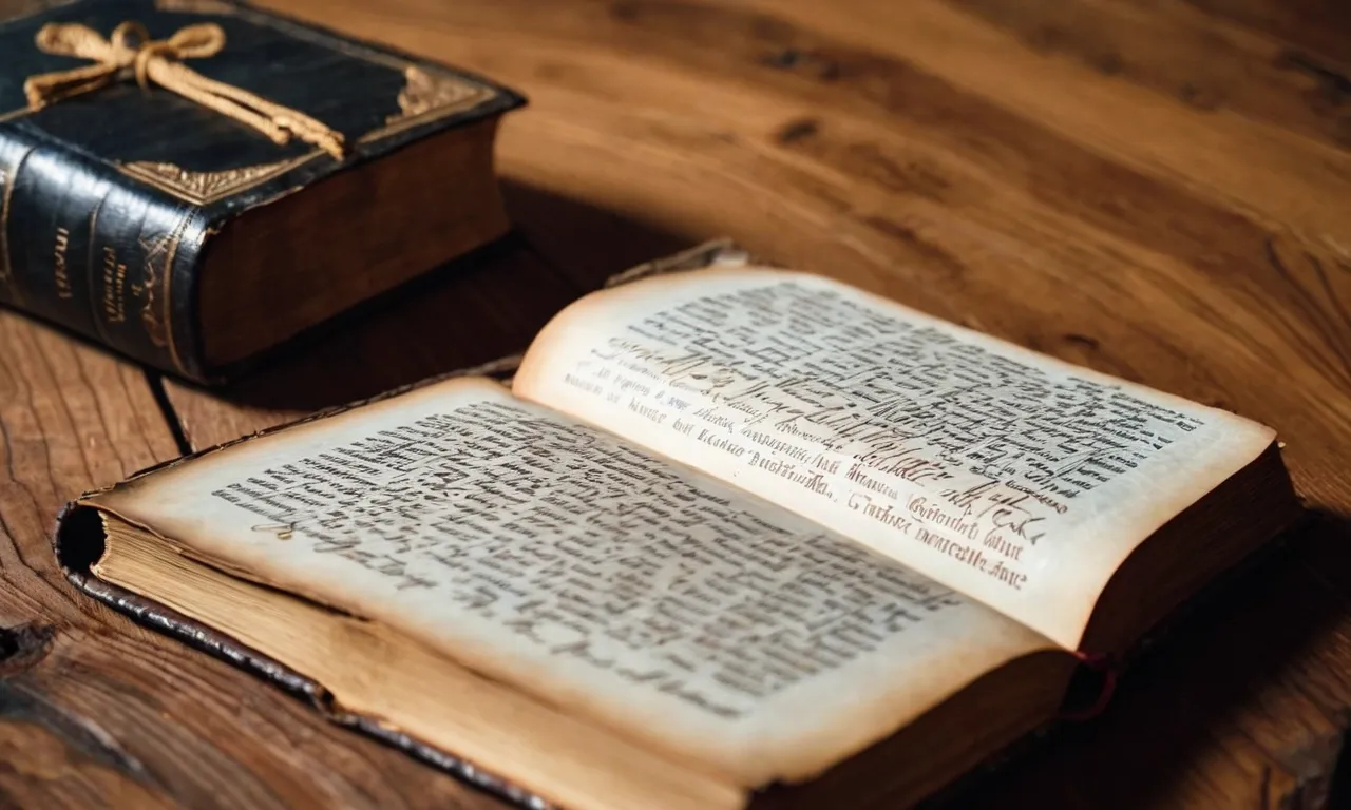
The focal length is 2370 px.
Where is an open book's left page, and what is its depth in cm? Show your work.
Location: (588, 575)
Edges: (95, 501), (1047, 642)
Size in pixels = √((1047 - 95)² + (642 - 501)²) = 962 px
Actual size ≈ 20.7 cm
Distance from the camera = focal length × actual size / size in pixels = 2370 × 20.7 / 962 = 51.0 cm
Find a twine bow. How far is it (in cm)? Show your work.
Location: (167, 76)
Edges: (37, 41), (339, 133)
Size in pixels = √((339 - 37)² + (133 - 41)²) = 316 px
Actual size ≈ 9.1 cm
Distance from the camera = focal length × actual size / size in pixels = 2370 × 9.1 / 316 = 68.2 cm
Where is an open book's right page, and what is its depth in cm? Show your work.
Location: (893, 429)
Edges: (541, 332), (1185, 505)
Size in pixels = √((1185 - 541)² + (505 - 332)²) = 667 px
Actual size ≈ 15.6 cm
Distance from the camera = focal length × actual size / size in pixels = 2370 × 15.6 / 667 = 55.4 cm
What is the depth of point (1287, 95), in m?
0.83
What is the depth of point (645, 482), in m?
0.54
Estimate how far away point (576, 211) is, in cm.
73.6
